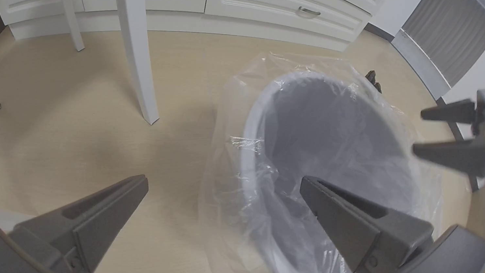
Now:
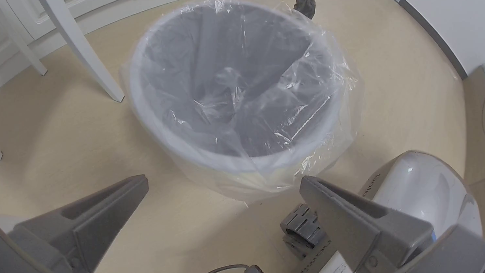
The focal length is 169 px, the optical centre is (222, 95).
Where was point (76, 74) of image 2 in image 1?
[113, 69]
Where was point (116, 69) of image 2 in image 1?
[158, 83]
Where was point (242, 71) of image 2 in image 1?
[312, 160]
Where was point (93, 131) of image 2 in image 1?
[107, 142]
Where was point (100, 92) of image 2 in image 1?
[132, 101]
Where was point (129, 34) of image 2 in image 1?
[184, 51]
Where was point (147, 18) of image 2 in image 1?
[207, 42]
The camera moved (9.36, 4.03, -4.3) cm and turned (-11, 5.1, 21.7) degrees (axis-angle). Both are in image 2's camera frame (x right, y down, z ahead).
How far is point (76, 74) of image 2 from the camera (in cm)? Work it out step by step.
Match in image 1: (113, 69)
Lens distortion: too large to triangulate
Depth by eye ~ 42.4 cm
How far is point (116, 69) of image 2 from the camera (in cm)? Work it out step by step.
Match in image 1: (158, 83)
Lens distortion: too large to triangulate
Depth by eye ~ 44.4 cm
